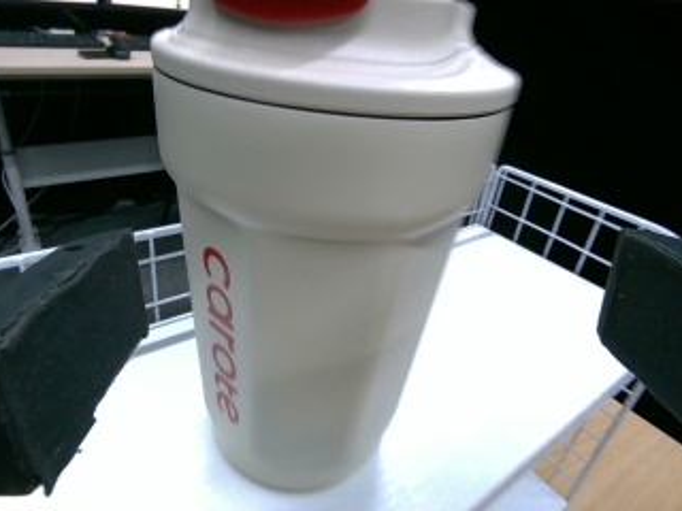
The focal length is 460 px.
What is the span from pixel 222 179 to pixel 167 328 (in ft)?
0.492

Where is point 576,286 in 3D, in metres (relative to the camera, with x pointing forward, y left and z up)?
(0.301, -0.153, -0.020)

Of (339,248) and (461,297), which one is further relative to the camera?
(461,297)

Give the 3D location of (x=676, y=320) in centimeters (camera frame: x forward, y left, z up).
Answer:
(7.3, -5.4, -1.0)

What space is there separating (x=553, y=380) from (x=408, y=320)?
13.0cm

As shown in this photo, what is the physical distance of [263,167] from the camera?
0.097 m

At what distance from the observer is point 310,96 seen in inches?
3.46

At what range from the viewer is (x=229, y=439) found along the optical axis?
0.159 m

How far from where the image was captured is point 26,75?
1182mm

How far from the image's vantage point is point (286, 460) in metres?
0.151

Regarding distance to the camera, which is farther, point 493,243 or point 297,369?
point 493,243

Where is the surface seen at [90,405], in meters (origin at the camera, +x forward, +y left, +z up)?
(0.073, 0.040, -0.024)

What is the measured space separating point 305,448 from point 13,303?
0.105 m

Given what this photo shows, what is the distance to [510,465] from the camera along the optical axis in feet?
0.592

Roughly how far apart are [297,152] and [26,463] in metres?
0.067

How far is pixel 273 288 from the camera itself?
114 mm

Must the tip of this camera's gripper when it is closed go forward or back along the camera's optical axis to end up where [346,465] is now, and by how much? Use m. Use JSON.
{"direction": "forward", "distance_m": 0.050}

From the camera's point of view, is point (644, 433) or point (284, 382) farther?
point (644, 433)

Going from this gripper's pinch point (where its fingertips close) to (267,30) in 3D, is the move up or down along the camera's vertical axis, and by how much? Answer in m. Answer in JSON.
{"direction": "up", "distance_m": 0.048}

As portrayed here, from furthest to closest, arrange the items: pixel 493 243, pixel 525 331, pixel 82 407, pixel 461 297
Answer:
pixel 493 243 → pixel 461 297 → pixel 525 331 → pixel 82 407

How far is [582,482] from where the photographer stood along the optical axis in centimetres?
37.9

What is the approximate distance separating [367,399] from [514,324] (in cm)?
14.6

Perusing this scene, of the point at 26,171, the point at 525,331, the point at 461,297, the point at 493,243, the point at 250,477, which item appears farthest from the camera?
the point at 26,171

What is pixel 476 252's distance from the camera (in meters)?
0.325

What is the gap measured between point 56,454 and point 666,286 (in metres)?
0.097

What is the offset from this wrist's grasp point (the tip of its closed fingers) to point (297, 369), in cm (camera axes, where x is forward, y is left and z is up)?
(1.5, 2.1, -2.9)

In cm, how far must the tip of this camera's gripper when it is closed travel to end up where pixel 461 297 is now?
17.7
